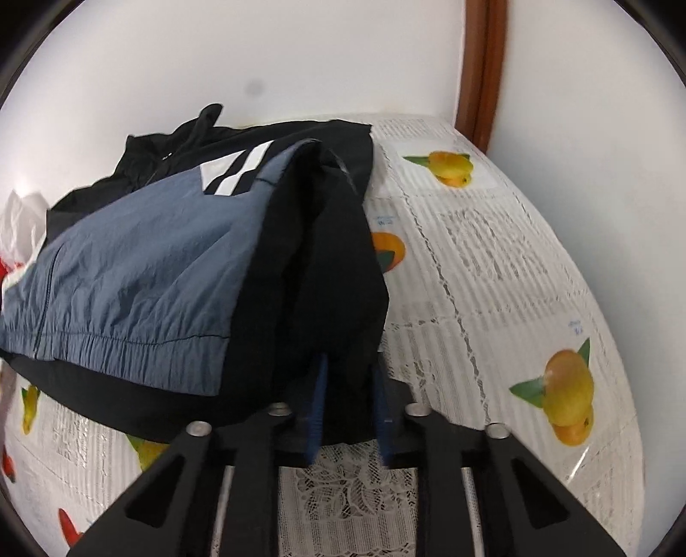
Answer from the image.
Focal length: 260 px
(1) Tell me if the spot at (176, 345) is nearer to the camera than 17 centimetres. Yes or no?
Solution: Yes
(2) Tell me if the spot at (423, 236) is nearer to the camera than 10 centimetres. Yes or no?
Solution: No
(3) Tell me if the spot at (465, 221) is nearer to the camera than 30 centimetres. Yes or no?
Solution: Yes
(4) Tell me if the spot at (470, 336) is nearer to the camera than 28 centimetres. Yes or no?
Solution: Yes
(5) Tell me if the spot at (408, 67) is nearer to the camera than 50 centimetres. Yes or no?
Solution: Yes
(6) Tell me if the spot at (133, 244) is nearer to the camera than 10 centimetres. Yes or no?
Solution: No
